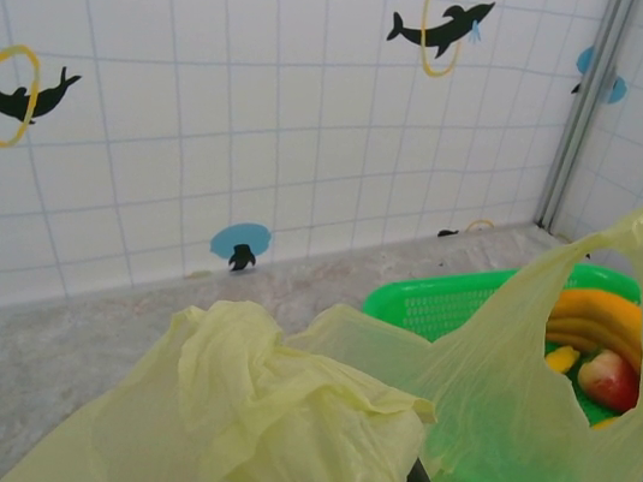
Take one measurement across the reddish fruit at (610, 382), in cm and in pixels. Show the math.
Actual size ≈ 5.4 cm
Endpoints: (597, 402), (625, 361)
Size in pixels = √((625 − 597)² + (402 − 361)²) = 50 px
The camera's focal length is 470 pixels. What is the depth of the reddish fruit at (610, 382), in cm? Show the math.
Distance = focal length × actual size ÷ size in pixels = 470 × 5.4 ÷ 50 = 50.8 cm
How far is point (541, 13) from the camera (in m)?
0.73
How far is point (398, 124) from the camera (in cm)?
71.8
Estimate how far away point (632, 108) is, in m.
0.81
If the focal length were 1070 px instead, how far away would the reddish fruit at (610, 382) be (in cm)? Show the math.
Distance = focal length × actual size ÷ size in pixels = 1070 × 5.4 ÷ 50 = 115.6 cm
